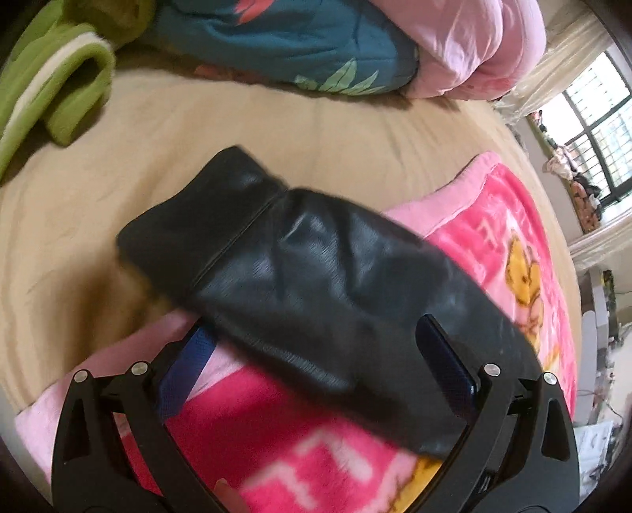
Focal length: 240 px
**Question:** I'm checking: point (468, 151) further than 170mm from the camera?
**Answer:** yes

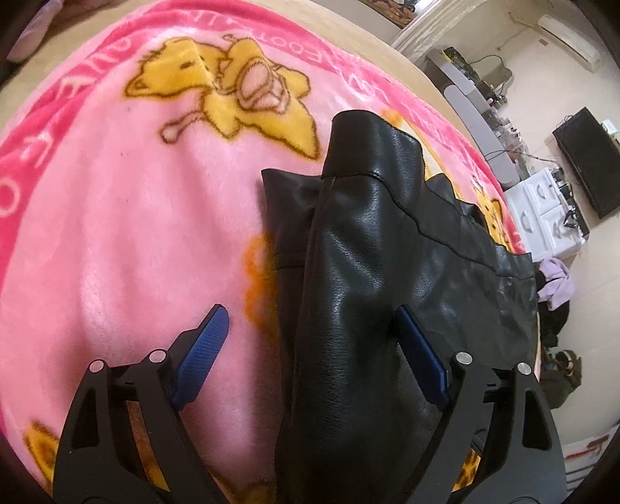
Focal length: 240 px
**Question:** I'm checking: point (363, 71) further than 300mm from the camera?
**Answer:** yes

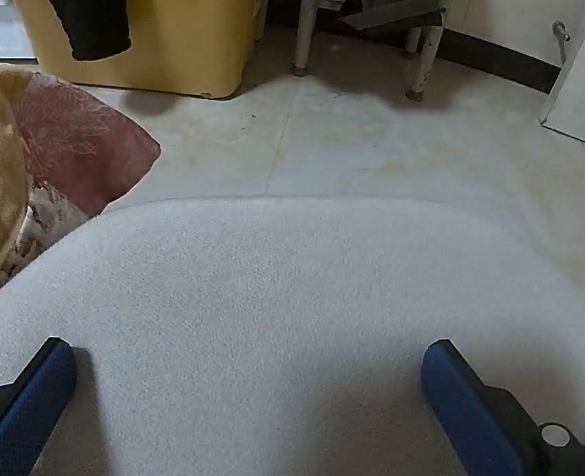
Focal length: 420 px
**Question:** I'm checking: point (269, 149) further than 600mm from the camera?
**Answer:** yes

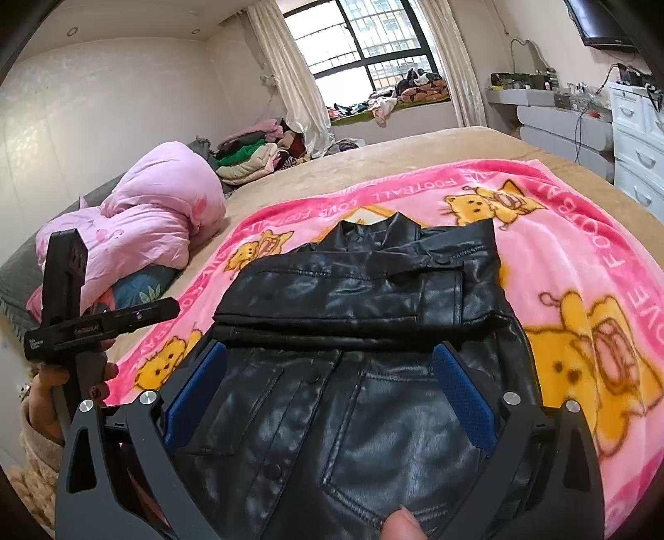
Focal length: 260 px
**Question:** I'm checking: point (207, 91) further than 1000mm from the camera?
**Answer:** yes

